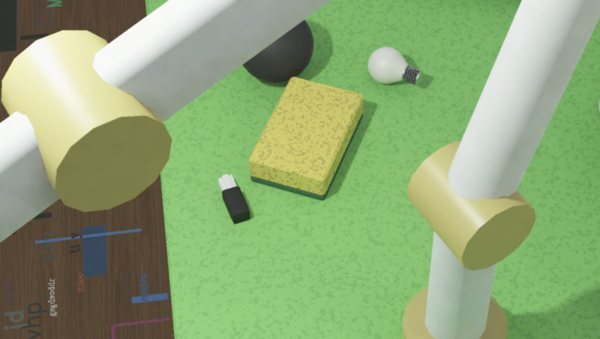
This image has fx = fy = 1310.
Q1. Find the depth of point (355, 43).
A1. 118.0 cm

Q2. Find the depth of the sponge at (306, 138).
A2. 107.0 cm

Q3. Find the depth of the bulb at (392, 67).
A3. 112.4 cm

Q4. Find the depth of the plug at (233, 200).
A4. 105.1 cm

